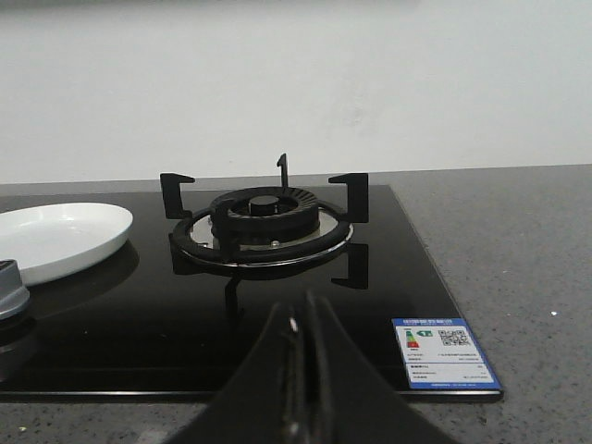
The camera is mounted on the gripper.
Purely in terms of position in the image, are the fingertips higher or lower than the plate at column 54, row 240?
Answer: In the image, the fingertips appear lower than the plate at column 54, row 240.
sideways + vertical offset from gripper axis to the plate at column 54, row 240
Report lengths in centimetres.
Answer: Move 25 cm left and 12 cm down.
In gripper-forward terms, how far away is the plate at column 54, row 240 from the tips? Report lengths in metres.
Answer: 0.33 m in the pointing direction.
